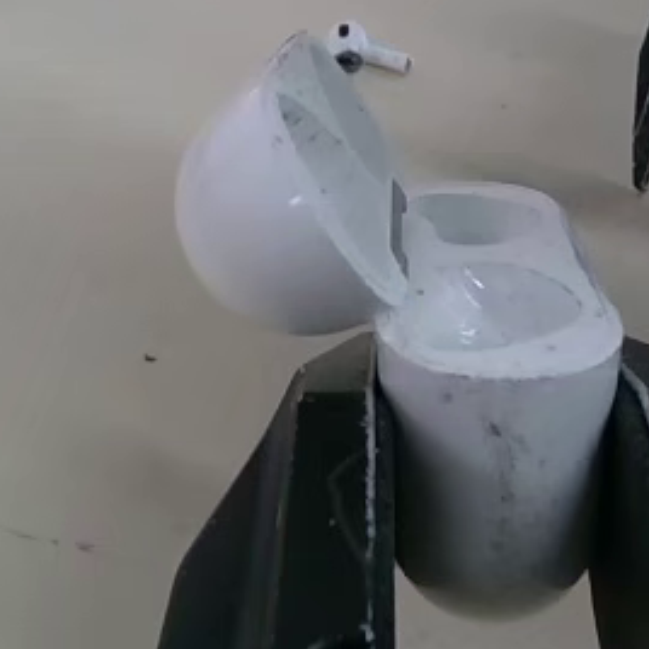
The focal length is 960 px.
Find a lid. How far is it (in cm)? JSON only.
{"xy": [289, 185], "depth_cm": 6.6}
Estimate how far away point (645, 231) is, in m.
0.268
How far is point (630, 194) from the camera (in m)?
0.283
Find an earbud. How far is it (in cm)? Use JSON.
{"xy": [369, 52], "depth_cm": 31.7}
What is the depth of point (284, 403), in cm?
8.0
